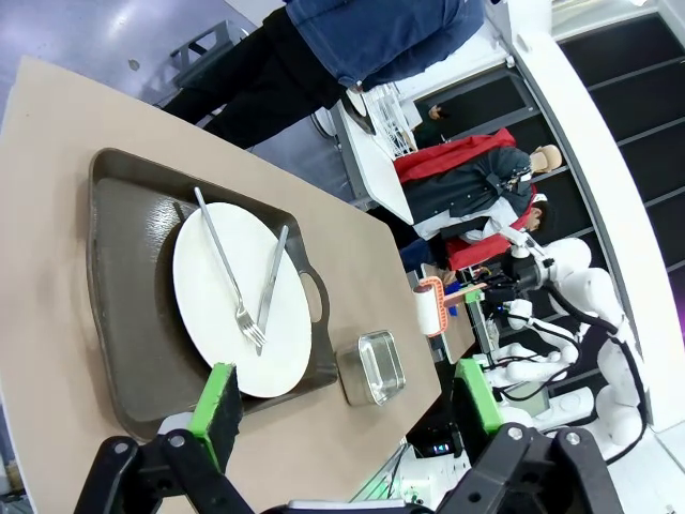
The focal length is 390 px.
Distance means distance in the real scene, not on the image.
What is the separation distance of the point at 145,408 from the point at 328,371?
0.346 meters

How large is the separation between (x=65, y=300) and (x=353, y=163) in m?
1.180

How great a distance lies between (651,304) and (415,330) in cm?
402.5

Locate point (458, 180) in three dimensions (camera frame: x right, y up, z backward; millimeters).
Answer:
(627, 442, -1986)

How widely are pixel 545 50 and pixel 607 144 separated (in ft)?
4.887

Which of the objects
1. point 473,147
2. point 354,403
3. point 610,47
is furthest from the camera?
point 610,47

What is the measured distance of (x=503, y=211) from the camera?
6.395 feet

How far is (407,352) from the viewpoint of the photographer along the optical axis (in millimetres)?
1013

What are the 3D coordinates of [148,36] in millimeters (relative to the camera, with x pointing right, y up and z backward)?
(-993, 1162, -1588)

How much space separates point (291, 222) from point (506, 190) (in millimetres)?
1616

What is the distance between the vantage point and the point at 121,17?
1427 millimetres

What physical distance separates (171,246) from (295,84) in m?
0.803

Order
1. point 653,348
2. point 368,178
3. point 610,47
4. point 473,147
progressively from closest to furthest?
point 368,178
point 473,147
point 653,348
point 610,47

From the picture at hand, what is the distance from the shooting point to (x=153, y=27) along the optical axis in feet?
5.395

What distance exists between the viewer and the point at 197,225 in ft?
1.440

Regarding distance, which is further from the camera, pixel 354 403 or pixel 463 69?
pixel 463 69

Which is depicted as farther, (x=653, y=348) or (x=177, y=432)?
(x=653, y=348)

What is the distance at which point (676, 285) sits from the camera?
3285 millimetres

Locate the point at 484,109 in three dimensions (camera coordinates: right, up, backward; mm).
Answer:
(1895, 2031, -4650)

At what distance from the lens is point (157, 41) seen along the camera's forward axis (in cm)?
164.6

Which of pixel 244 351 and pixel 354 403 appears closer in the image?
pixel 244 351

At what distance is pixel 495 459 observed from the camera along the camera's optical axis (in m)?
0.096

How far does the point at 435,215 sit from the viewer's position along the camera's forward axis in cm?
207.2
